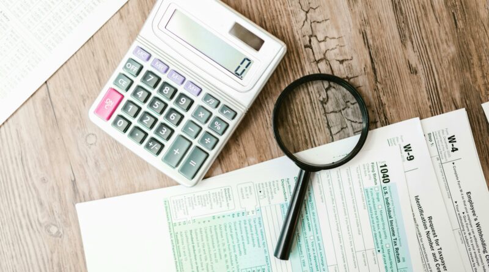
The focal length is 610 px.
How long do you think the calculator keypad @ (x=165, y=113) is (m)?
Around 0.101m long.
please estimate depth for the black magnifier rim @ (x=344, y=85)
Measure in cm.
The depth is 48.0cm.
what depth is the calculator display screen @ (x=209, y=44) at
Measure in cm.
Roughly 47.5cm.
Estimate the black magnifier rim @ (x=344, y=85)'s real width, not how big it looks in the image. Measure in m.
That'd be about 0.076m.
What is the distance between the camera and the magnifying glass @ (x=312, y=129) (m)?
Approximately 0.492m.
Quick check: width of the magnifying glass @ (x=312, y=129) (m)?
Just about 0.072m.
